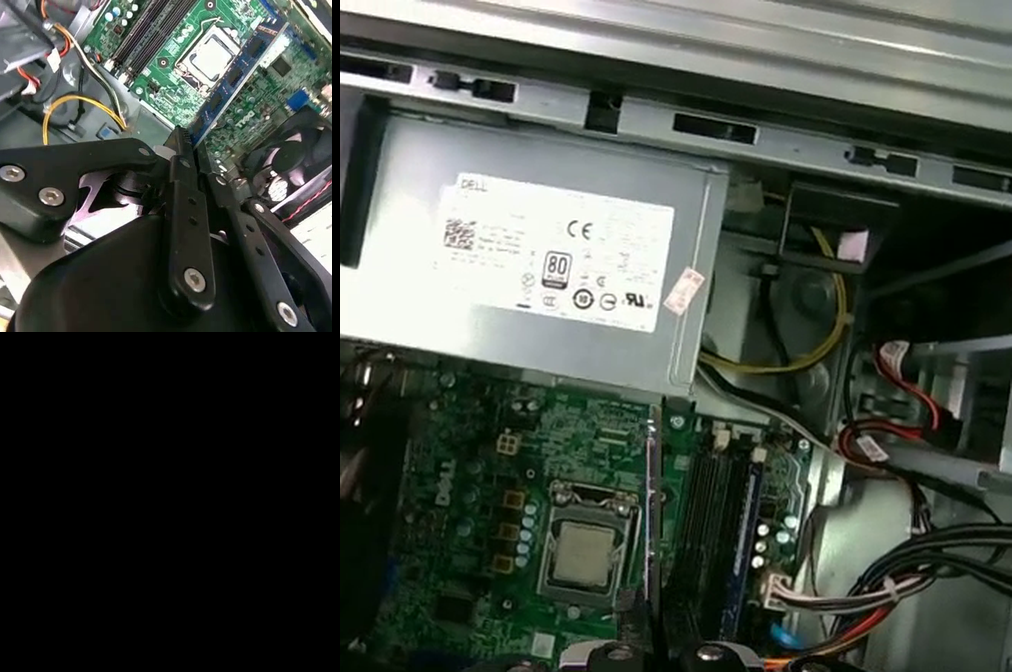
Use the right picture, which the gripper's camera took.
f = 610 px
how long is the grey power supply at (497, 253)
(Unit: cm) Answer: 11.4
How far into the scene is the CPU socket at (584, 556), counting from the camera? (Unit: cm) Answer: 33.6
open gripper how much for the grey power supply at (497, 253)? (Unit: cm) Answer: 7.9
